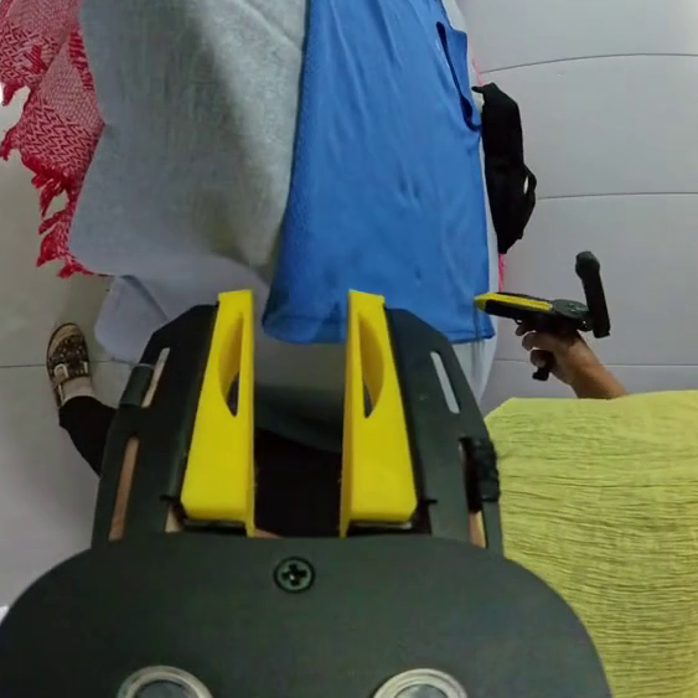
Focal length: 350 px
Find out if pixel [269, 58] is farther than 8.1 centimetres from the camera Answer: yes
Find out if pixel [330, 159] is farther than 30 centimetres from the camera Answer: no
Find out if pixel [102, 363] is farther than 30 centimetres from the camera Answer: yes
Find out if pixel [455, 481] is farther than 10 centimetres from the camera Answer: no
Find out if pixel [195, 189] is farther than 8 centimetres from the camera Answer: yes
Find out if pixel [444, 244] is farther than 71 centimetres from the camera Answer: no
